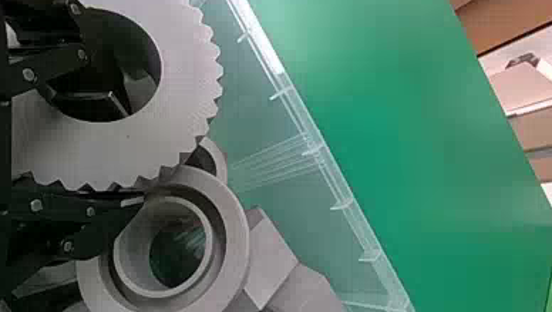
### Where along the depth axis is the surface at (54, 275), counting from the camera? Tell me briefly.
The depth is 0.187 m.

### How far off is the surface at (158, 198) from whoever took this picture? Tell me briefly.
Approximately 0.185 m.

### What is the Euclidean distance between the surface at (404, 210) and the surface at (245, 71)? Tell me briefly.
~0.398 m

